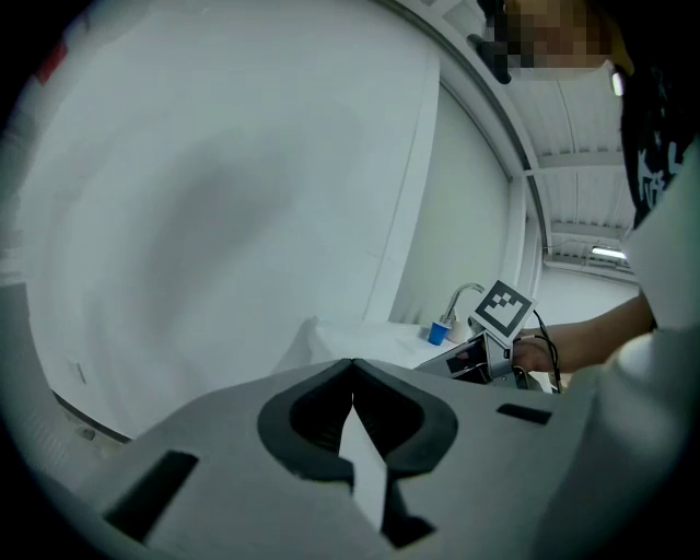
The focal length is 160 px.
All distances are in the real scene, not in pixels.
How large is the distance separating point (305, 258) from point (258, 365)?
0.30 meters

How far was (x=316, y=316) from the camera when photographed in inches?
16.36

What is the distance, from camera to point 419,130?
1.529 ft

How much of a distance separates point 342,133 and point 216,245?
42.8 centimetres

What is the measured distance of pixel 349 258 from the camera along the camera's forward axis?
43.1cm

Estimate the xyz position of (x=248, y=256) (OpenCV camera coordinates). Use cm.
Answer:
(-22.1, -4.9, 32.6)

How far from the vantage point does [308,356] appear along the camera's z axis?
1.383ft

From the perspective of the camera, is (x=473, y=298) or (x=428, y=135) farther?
(x=473, y=298)

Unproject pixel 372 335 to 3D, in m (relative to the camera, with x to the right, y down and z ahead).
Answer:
(0.064, 0.162, 0.456)

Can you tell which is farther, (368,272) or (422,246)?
(422,246)

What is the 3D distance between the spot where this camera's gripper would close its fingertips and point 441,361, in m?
0.15

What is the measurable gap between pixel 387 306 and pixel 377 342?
124mm

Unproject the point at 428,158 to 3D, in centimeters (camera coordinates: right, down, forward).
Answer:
(28.8, -44.7, 49.6)

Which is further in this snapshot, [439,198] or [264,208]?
[439,198]

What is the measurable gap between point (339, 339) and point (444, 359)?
0.25m

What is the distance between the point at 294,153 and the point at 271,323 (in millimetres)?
413

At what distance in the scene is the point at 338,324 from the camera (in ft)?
1.42

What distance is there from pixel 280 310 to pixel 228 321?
0.414 feet

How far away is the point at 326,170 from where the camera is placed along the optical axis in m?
0.37

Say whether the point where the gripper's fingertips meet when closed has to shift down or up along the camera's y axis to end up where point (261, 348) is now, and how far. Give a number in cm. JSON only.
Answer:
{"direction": "down", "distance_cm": 12.0}

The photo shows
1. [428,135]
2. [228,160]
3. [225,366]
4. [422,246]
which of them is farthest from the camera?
[422,246]

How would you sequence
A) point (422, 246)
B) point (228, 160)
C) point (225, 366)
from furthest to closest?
point (422, 246) → point (225, 366) → point (228, 160)

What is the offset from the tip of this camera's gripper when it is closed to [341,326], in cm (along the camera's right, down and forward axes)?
(-3.0, 7.5, 32.1)

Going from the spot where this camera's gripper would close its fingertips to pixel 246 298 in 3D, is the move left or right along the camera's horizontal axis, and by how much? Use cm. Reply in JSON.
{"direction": "left", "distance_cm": 24.1}

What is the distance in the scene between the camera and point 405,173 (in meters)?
0.47

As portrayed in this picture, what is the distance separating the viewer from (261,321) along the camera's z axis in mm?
357

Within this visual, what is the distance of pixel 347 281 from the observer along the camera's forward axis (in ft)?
1.44
